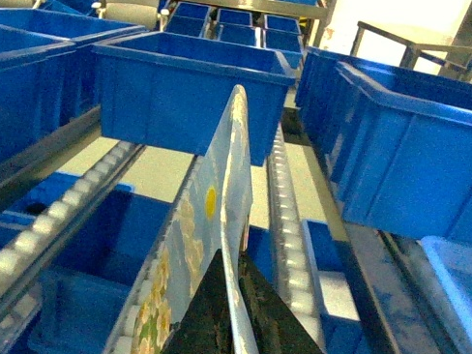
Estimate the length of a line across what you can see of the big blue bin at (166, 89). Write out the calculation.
True size: about 31.7 cm
Edge pixels: (96, 77), (280, 110)
Size in pixels = sqrt((280 - 96)^2 + (110 - 77)^2) = 187 px
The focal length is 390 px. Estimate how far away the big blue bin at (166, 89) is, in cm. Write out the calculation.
Distance from the camera = focal length * true size / size in pixels = 390 * 31.7 / 187 = 66.1 cm
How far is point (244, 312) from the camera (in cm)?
7.6
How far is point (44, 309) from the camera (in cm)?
66.6
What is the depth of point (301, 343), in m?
0.068
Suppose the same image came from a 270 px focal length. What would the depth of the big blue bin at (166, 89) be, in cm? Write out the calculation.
Distance from the camera = focal length * true size / size in pixels = 270 * 31.7 / 187 = 45.8 cm
